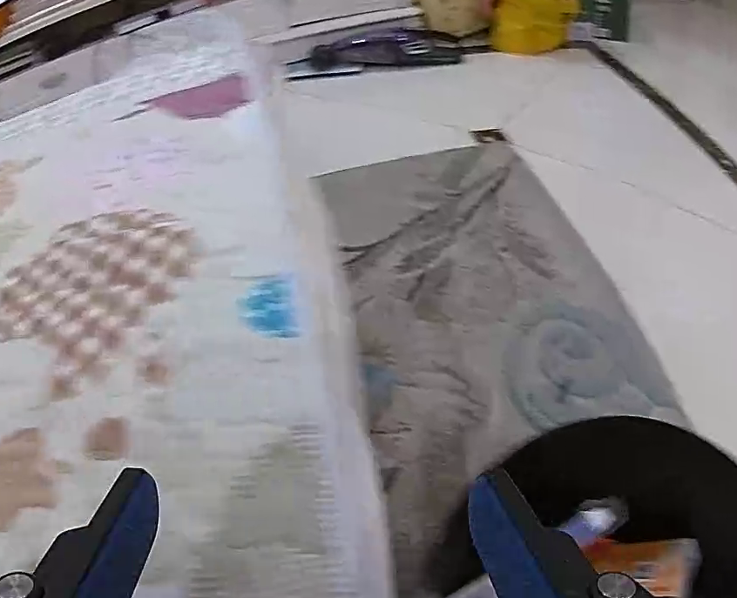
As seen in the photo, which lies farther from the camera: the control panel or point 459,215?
not visible
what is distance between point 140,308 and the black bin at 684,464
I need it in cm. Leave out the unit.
30.9
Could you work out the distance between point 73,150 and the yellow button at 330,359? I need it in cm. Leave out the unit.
yellow button not found
